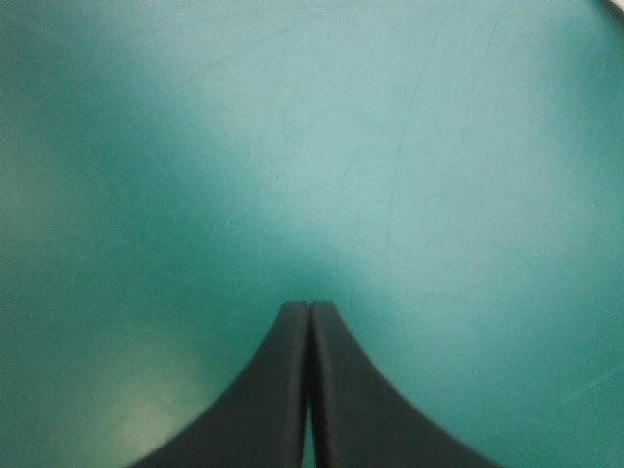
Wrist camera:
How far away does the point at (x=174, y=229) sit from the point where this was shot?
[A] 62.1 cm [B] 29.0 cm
B
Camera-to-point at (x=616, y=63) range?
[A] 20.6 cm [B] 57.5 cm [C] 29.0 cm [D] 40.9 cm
C
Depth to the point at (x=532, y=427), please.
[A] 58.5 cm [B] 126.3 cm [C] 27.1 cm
C
